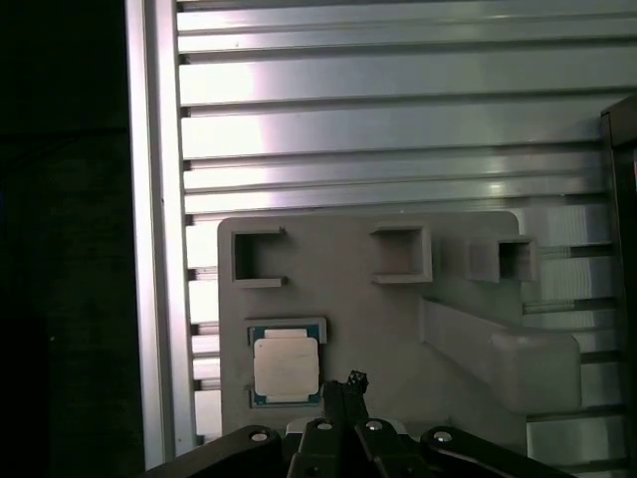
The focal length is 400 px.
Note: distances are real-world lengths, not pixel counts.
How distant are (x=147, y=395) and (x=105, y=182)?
1.010m

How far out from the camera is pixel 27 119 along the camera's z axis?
3.656 feet

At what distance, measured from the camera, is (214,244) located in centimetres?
28.7

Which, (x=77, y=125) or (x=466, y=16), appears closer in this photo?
(x=466, y=16)

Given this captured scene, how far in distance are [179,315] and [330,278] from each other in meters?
0.113

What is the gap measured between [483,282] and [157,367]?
0.243 metres

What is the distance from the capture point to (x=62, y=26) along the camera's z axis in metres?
1.114

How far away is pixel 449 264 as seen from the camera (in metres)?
0.284

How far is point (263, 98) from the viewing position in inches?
11.43

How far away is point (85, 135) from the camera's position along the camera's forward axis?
1.113m

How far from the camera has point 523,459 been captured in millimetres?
96

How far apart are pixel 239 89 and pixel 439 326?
0.217 m

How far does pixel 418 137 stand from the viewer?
292 millimetres

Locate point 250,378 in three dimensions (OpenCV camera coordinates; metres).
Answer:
(-0.047, 0.095, 0.277)

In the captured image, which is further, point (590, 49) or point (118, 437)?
point (118, 437)

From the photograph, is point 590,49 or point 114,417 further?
point 114,417

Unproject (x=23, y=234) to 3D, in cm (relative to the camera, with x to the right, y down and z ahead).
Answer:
(-83.9, -2.8, 111.3)

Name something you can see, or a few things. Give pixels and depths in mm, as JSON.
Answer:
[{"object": "slanted block", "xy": [517, 363], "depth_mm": 143}, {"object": "cpu", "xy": [285, 365], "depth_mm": 263}]
